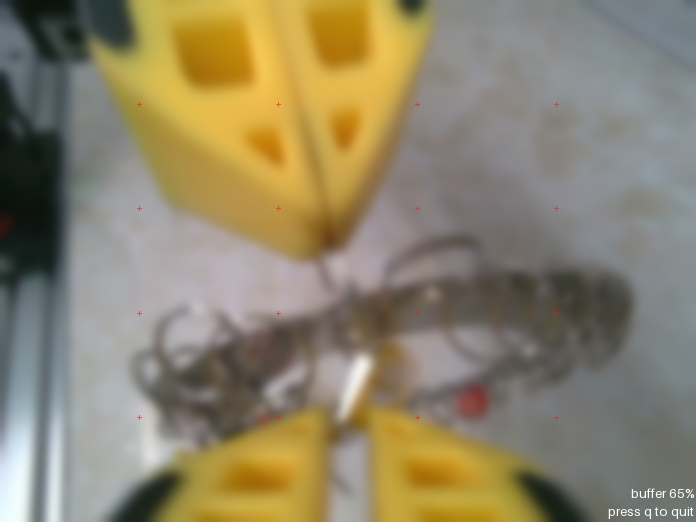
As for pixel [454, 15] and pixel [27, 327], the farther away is pixel [454, 15].
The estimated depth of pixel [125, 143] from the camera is 0.46 metres.
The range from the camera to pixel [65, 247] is 0.38 metres.
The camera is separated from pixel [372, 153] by 0.06 metres.
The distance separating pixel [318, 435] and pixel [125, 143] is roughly 0.48 metres.
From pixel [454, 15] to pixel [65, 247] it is 0.58 metres.
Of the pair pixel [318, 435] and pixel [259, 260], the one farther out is pixel [259, 260].
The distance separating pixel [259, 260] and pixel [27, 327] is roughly 0.19 metres.
